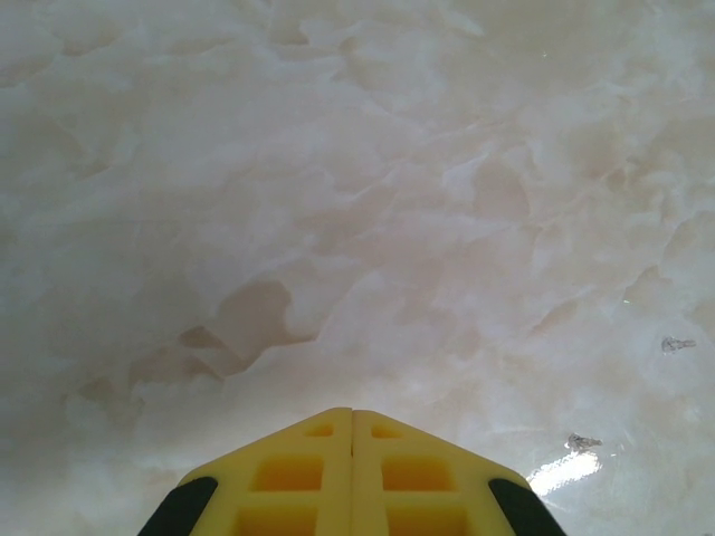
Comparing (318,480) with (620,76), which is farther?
(620,76)

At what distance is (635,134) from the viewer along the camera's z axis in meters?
0.175

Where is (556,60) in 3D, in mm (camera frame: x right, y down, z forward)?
(83, -85, 175)

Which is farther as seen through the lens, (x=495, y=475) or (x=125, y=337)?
(x=125, y=337)

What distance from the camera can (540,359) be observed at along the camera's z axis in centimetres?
16.1

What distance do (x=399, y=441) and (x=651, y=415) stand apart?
0.454 feet

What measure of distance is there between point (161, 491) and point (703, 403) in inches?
7.85

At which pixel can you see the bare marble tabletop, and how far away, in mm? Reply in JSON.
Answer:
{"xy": [358, 201], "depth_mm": 161}

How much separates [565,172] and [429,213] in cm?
5.8

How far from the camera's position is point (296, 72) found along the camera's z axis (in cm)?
16.4

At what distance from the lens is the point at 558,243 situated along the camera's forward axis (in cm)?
16.7

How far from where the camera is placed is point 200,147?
0.157m

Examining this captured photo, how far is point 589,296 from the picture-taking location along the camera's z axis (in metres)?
0.166

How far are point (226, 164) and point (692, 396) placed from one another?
19.5cm

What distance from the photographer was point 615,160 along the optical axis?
173 mm

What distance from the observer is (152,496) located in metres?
0.143

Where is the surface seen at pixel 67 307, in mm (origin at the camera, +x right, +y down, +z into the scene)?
(-95, 12, 147)
